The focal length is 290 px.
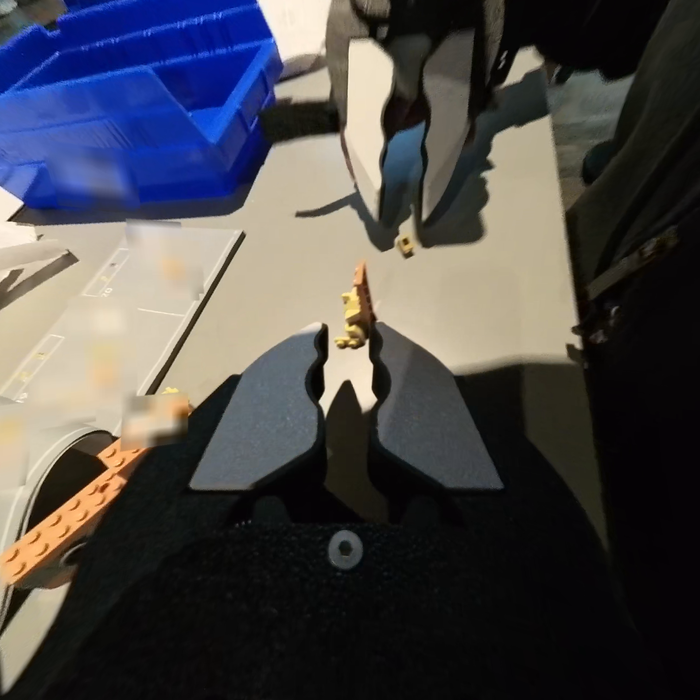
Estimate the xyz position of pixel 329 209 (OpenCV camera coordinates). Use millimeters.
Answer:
(-18, -122, 256)

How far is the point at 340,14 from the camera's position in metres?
0.167

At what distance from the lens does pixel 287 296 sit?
0.219 meters

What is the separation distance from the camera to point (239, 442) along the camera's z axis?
2.83 inches

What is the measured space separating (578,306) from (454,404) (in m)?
0.150

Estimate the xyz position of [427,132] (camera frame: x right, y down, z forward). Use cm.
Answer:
(4.7, -13.3, 17.9)

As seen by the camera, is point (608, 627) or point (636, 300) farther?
point (636, 300)

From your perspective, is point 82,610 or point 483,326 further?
point 483,326

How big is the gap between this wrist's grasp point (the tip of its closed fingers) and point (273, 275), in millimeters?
116

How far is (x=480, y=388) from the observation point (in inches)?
6.38

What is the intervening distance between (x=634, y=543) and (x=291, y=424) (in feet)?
0.482

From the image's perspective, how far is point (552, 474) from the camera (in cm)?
6.5

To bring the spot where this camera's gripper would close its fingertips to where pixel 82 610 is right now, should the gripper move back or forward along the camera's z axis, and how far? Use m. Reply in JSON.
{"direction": "back", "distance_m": 0.098}

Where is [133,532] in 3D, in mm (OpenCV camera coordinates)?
(-40, 34, 55)

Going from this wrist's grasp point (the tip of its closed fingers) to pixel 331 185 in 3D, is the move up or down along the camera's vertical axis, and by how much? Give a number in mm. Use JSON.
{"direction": "up", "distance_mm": 141}

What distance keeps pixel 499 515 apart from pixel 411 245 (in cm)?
18.7

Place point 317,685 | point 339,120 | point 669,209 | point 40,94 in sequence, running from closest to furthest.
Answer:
1. point 317,685
2. point 669,209
3. point 339,120
4. point 40,94

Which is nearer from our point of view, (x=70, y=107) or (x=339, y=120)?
(x=339, y=120)

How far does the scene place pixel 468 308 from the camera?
18.7 centimetres

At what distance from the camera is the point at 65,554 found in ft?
0.432

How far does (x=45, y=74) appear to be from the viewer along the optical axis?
358mm

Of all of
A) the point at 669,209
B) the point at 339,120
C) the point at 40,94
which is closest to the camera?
the point at 669,209

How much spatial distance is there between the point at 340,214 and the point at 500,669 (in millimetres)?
265

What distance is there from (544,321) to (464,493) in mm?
152

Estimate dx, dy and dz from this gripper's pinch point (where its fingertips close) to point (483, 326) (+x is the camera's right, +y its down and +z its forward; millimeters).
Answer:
(82, -4, 36)

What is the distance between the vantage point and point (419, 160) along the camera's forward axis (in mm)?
265

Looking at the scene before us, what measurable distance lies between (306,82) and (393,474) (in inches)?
19.56
